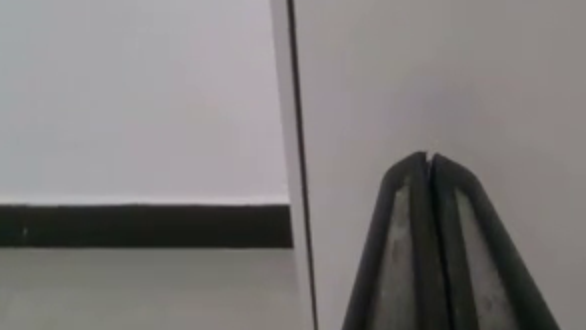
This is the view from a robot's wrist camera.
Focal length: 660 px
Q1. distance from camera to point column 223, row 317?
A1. 833 millimeters.

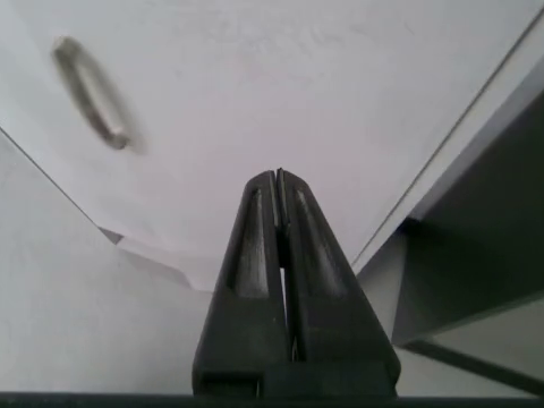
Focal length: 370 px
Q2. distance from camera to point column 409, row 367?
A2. 862 millimeters.

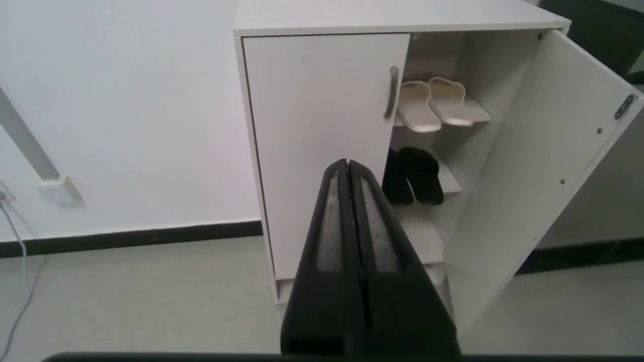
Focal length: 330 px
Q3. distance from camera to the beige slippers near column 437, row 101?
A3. 749 millimeters.

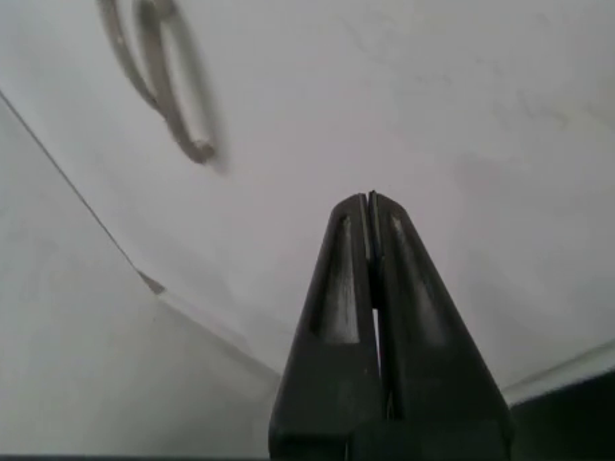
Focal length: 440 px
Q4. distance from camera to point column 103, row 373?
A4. 893 millimeters.

